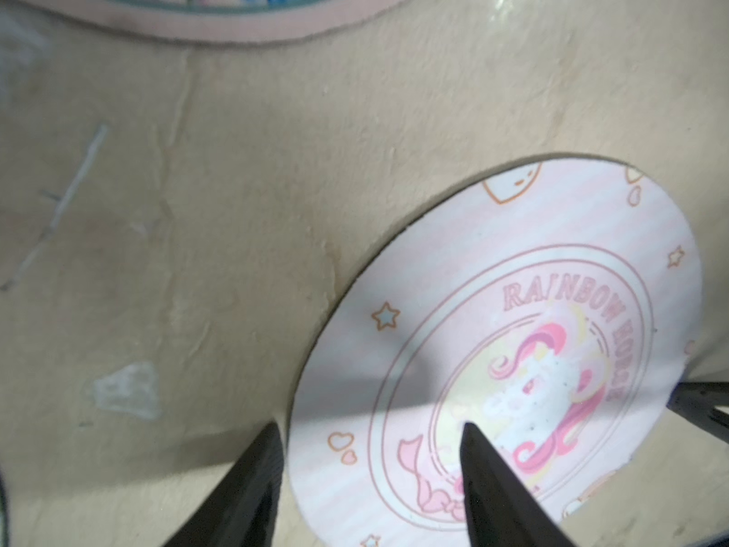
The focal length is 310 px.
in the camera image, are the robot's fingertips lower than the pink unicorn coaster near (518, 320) yes
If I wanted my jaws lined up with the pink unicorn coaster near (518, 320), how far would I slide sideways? right 42 mm
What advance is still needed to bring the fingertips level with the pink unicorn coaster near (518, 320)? 18 mm
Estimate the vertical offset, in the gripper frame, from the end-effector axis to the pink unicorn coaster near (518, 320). up 30 mm
